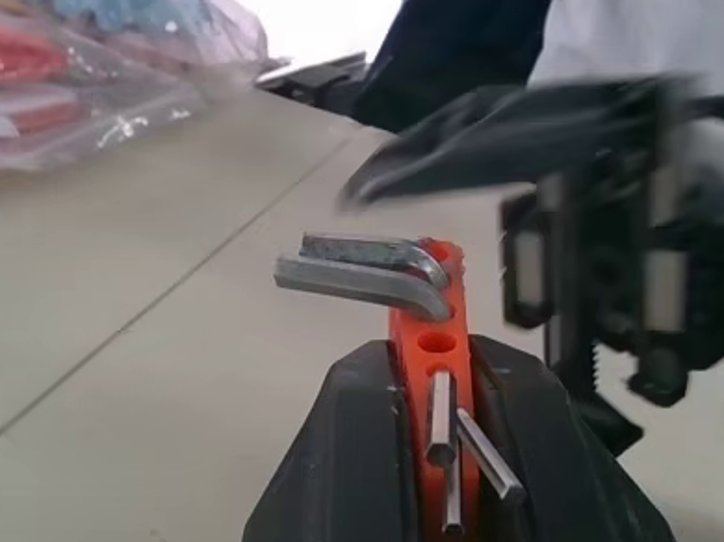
### At what distance from the camera does the spot at (x=537, y=125) appear (centimeters)? Digits only.
14.6

### In this picture, how far from the camera is the spot at (x=52, y=36) (centimeters)? Digits only.
51.3

### I want the depth gap: how far behind the spot at (x=654, y=535) is the spot at (x=639, y=64) (centimeters)? Digits only.
64.6

### Has the spot at (x=398, y=257) got more than 6.8 centimeters of space between it and the camera?
yes

